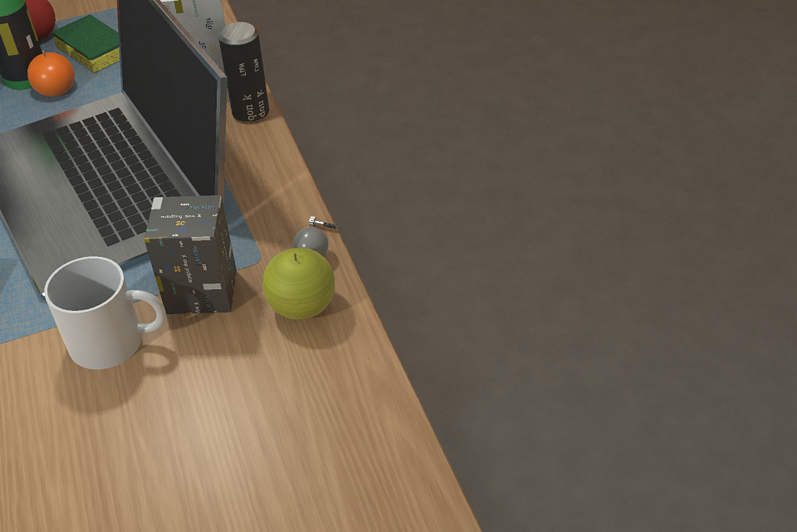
* **more remote of the ball at pixel (311, 240) and the spot at (620, 67):** the spot at (620, 67)
* **line length the laptop at pixel (117, 150) to the mug at pixel (104, 323):** 0.4 m
* **farther object (the mug at pixel (104, 323) | the spot at (60, 90)):** the spot at (60, 90)
